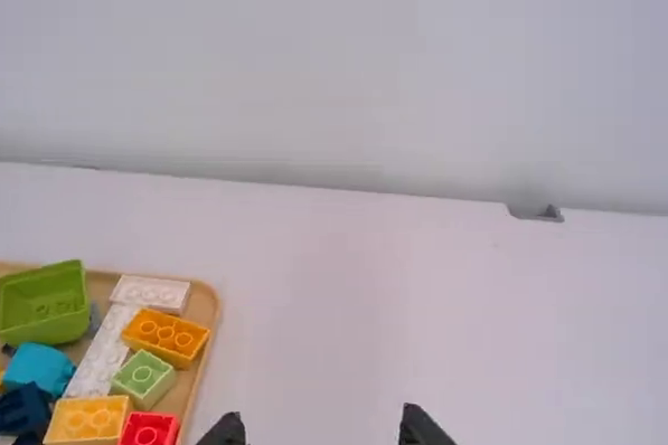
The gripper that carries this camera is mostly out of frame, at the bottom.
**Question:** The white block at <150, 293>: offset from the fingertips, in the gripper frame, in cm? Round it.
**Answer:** In the tool frame, the offset from the fingertips to the white block at <150, 293> is 15 centimetres to the left, 12 centimetres down and 28 centimetres forward.

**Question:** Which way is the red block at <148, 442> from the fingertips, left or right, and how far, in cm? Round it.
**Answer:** My estimate is 12 centimetres to the left.

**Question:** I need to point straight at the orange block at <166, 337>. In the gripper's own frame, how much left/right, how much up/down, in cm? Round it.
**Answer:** The alignment correction needed for the orange block at <166, 337> in gripper coordinates is 13 centimetres to the left and 13 centimetres down.

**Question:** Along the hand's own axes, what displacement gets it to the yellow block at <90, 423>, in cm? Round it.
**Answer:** The fingertips will meet the yellow block at <90, 423> after a gripper-frame move of 16 centimetres to the left, 15 centimetres down and 15 centimetres forward.

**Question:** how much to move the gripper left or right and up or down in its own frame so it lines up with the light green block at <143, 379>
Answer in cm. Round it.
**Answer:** It's 13 centimetres to the left and 14 centimetres down.

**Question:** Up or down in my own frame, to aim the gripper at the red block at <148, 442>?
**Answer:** In the tool frame, the vertical direction toward the red block at <148, 442> is down.

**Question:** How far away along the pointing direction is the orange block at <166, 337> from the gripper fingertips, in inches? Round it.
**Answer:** Approximately 9 inches.

